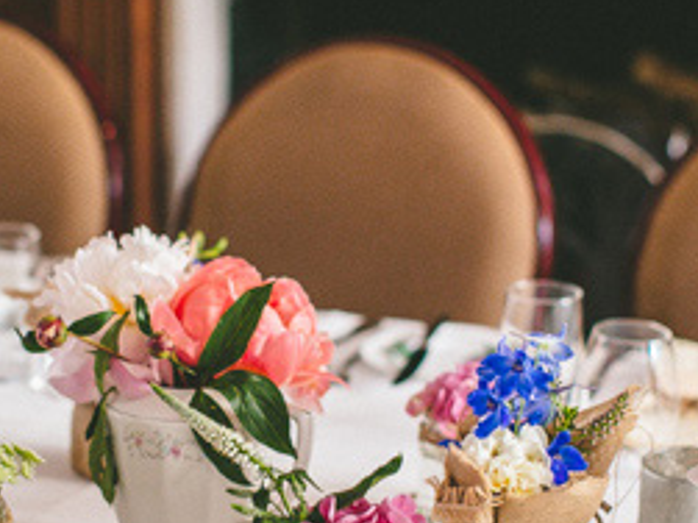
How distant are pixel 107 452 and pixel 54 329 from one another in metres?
0.09

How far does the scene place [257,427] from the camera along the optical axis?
1.05 metres

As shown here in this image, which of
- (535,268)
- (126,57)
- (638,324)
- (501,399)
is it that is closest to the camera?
(501,399)

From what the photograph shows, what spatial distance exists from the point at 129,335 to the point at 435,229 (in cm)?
96

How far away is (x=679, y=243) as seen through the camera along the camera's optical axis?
1911 mm

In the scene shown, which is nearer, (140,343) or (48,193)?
(140,343)

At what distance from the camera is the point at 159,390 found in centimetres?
102

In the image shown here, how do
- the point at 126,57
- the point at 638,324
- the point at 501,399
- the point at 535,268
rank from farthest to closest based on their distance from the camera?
the point at 126,57 > the point at 535,268 > the point at 638,324 > the point at 501,399

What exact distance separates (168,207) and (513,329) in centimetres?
198

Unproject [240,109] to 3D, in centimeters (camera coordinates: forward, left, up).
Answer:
(208, 13, 19)

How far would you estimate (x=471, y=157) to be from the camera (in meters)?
1.98

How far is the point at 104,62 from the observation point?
10.4 ft

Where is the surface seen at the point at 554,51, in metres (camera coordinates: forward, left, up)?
(3.23, -0.39, 0.40)

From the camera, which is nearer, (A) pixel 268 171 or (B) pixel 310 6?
(A) pixel 268 171

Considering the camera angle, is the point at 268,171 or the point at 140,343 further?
the point at 268,171

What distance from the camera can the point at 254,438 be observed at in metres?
1.05

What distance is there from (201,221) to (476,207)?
354 millimetres

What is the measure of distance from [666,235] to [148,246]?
96cm

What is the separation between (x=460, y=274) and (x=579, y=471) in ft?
3.11

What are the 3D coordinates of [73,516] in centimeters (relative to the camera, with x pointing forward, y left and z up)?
(126, 21, -19)

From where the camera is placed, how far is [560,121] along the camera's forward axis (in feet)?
10.3

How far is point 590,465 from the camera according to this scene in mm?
1070

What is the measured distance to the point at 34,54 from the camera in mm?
2208
